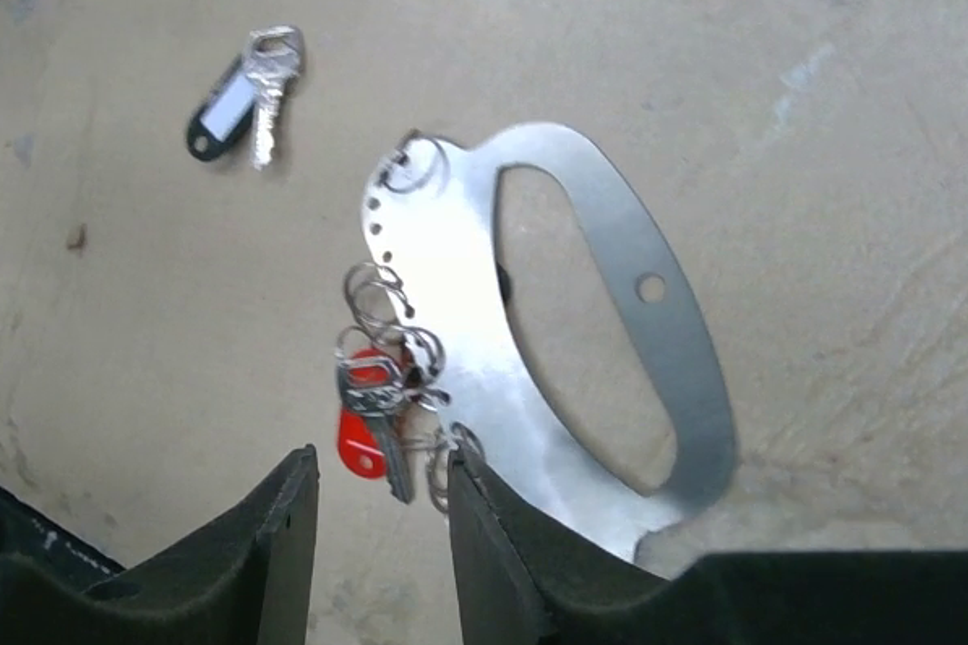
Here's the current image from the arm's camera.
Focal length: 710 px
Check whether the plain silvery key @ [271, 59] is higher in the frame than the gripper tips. yes
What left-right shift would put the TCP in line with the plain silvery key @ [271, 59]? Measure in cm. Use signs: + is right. -4.2
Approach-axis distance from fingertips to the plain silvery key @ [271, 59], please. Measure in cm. 16.8
